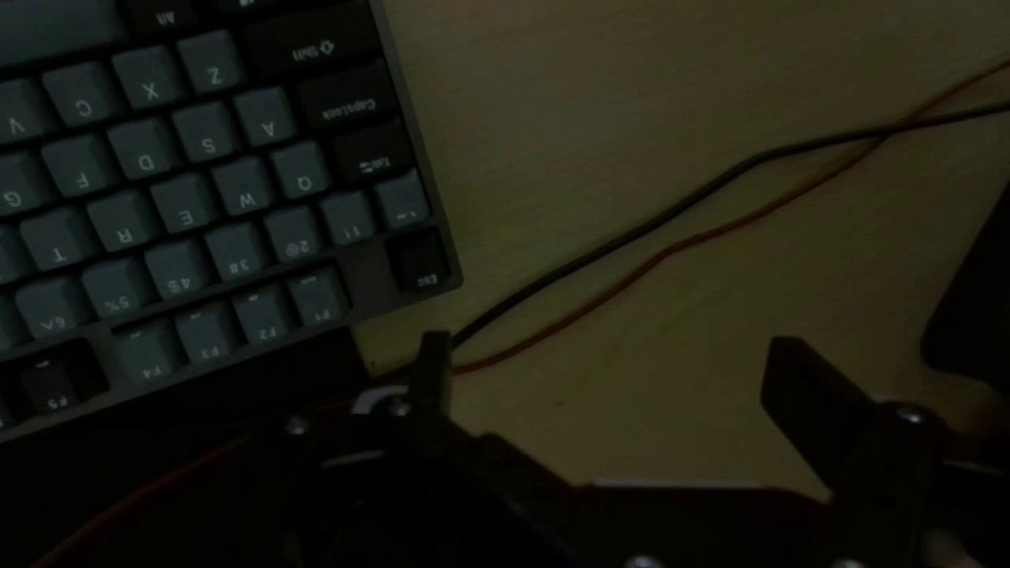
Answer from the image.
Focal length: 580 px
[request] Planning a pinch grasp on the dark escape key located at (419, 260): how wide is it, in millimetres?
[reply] 19 mm
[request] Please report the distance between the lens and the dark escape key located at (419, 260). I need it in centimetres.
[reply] 21.3 cm
